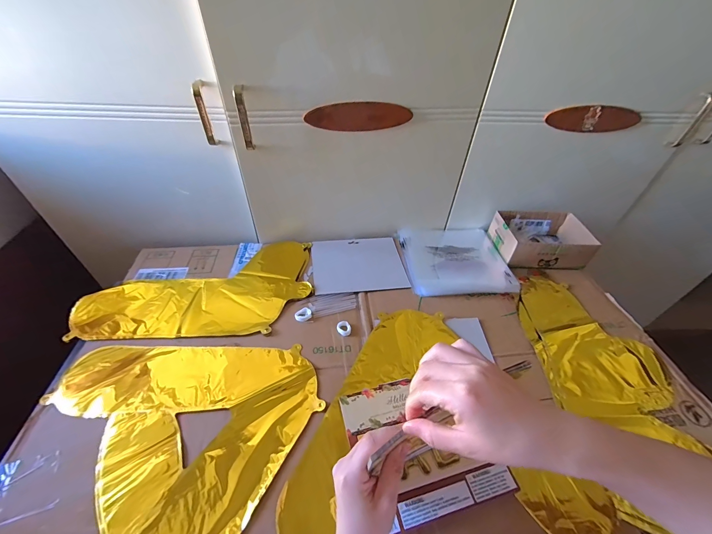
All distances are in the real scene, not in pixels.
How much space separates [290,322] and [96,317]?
35.3 cm

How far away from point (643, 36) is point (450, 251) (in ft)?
1.957

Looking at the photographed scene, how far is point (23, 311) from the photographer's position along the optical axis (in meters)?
0.849

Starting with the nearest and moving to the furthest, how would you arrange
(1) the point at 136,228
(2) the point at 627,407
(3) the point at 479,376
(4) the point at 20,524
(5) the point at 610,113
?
1. (3) the point at 479,376
2. (4) the point at 20,524
3. (2) the point at 627,407
4. (5) the point at 610,113
5. (1) the point at 136,228

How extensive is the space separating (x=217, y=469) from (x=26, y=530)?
20.8 cm

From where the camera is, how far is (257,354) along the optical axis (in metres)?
0.496

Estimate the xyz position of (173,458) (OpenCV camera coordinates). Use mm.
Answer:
(-239, 250, 392)

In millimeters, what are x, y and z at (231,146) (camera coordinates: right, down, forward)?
(-242, -235, 586)

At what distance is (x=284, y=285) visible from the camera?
0.604m

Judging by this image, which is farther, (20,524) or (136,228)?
(136,228)

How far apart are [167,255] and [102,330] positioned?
0.199 m

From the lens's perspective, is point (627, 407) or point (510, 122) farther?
point (510, 122)

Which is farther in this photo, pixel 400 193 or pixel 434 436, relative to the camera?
pixel 400 193

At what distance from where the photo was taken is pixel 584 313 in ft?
1.998

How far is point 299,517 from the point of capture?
1.170 ft

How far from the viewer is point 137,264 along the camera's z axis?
0.660 m

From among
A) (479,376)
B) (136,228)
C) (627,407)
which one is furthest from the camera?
(136,228)

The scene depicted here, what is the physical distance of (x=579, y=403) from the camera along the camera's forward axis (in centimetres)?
46.8

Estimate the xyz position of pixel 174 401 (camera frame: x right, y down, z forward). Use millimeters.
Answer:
(-266, 196, 440)

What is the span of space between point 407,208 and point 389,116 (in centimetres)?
22.1

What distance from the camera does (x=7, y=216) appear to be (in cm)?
80.3

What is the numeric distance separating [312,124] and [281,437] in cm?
51.7

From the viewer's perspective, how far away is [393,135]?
61.5 centimetres
